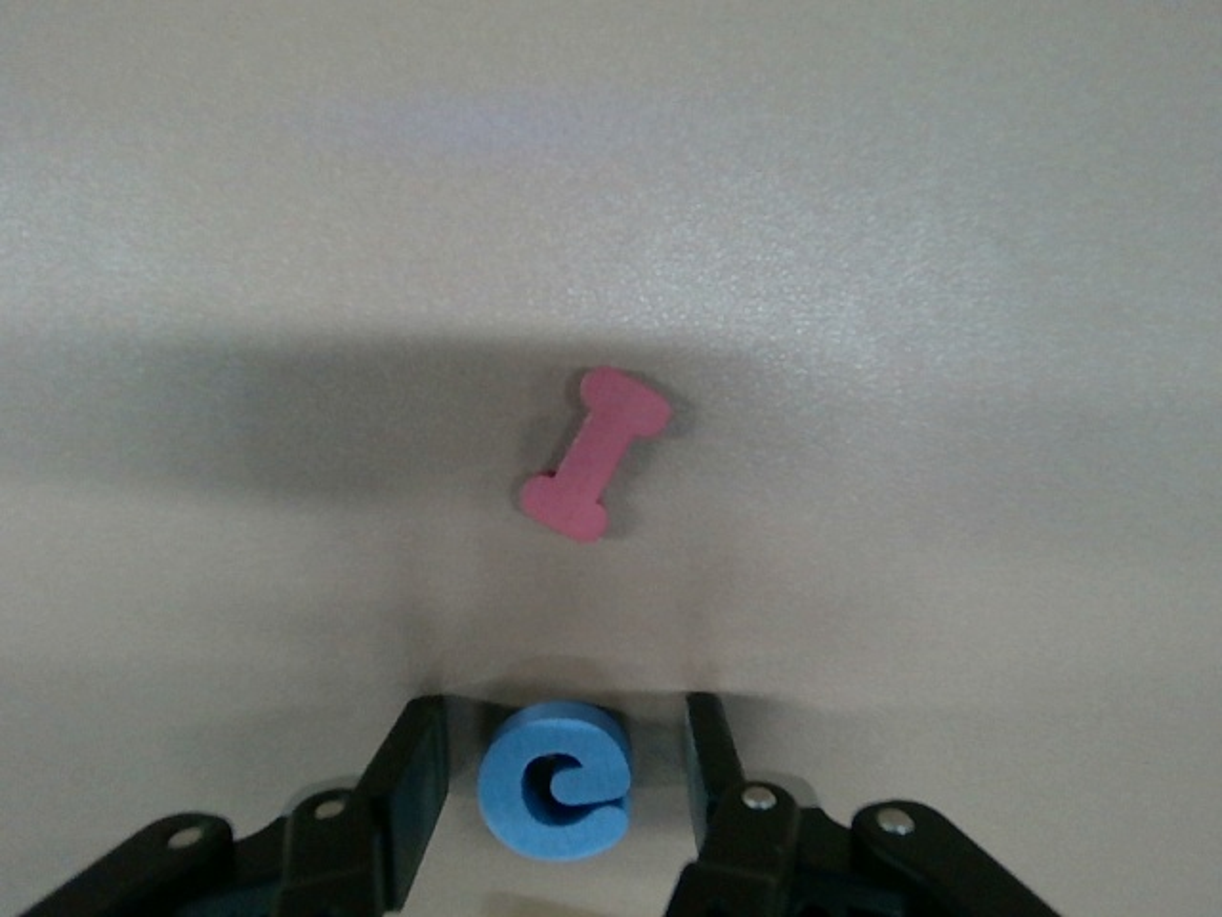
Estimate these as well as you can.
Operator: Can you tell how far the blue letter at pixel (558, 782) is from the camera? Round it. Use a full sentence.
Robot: The distance between the lens and the blue letter at pixel (558, 782) is 15 cm.
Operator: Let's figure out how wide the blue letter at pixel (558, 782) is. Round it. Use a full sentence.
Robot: Edge to edge, the blue letter at pixel (558, 782) spans 3 cm.
